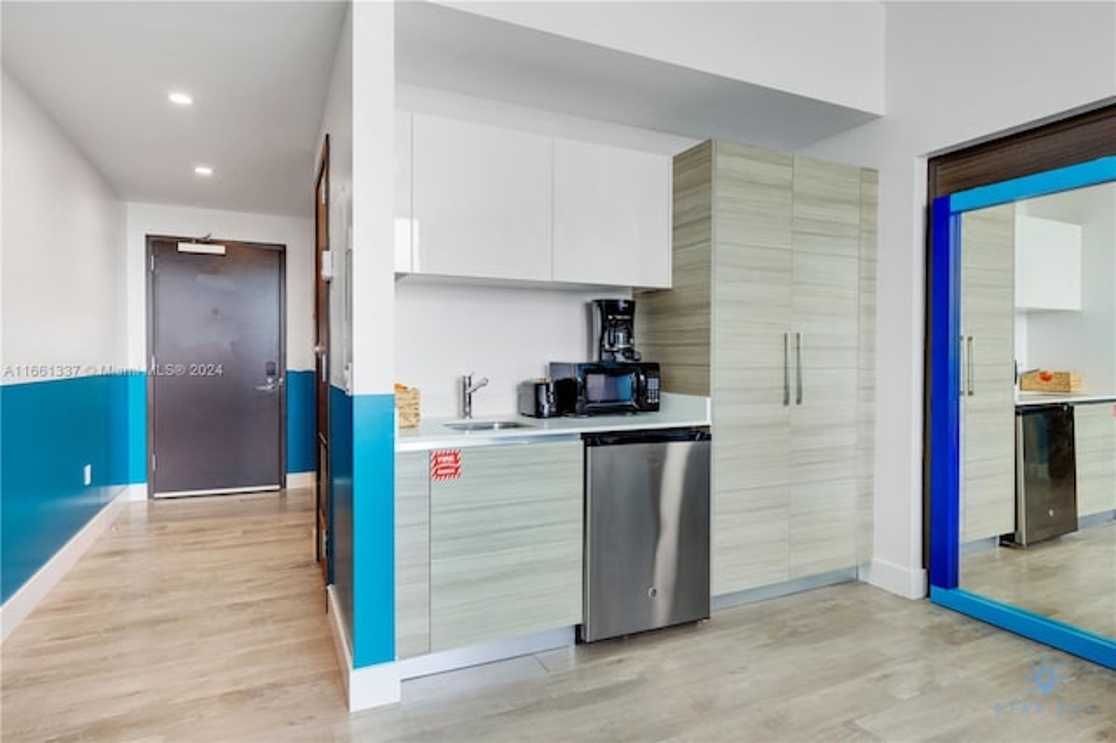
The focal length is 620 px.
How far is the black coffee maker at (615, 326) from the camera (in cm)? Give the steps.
Endpoints: (615, 298), (615, 361)
Real size ≈ 31.5 cm
Size in pixels = 361 - 298 = 63 px
Depth = focal length × real size / size in pixels = 620 × 31.5 / 63 = 310.0 cm
